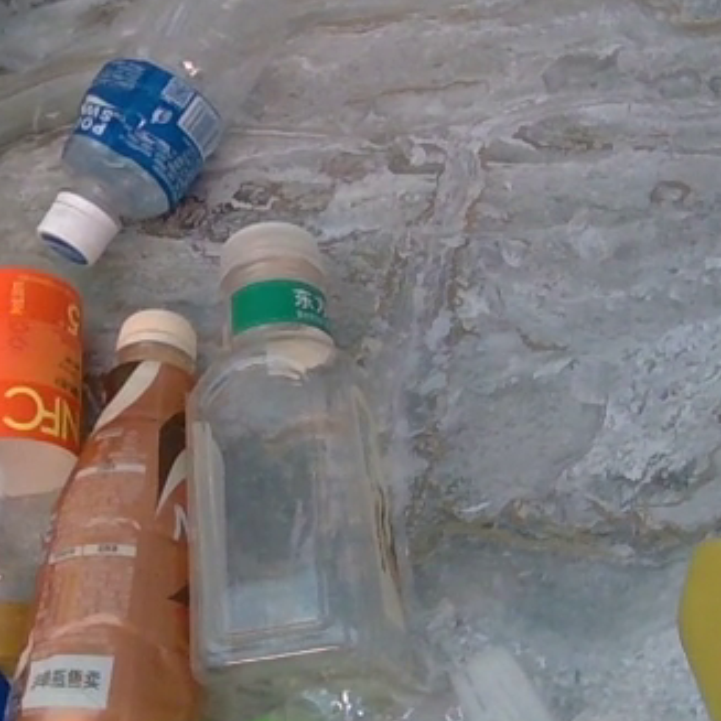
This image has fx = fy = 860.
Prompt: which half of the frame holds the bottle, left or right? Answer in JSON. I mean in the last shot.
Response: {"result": "left"}

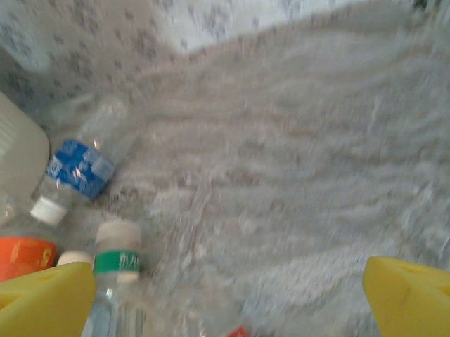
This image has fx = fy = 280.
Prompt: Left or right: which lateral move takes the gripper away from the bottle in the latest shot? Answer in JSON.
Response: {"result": "right"}

